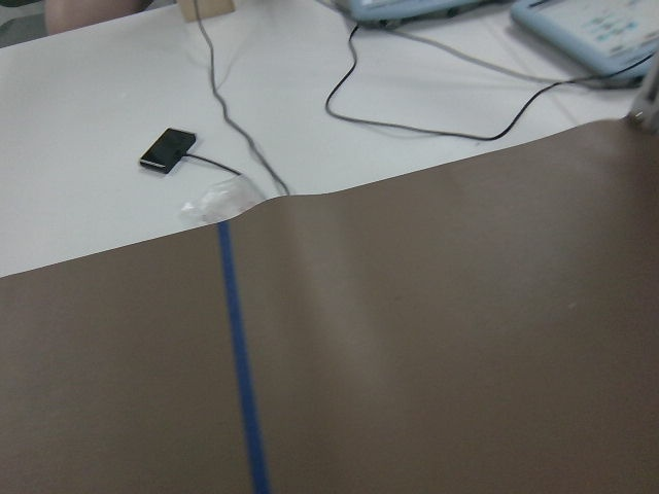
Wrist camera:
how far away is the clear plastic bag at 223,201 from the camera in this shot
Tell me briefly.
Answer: Maybe 0.516 m.
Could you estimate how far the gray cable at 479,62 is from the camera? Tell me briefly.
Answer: That's 0.627 m.
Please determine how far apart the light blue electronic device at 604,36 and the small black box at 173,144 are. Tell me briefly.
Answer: Around 0.546 m, point to point.
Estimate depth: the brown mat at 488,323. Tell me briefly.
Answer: Approximately 0.332 m.
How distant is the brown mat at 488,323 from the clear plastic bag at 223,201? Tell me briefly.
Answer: About 0.308 m, straight-line.
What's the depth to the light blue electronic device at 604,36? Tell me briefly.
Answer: The depth is 0.584 m.
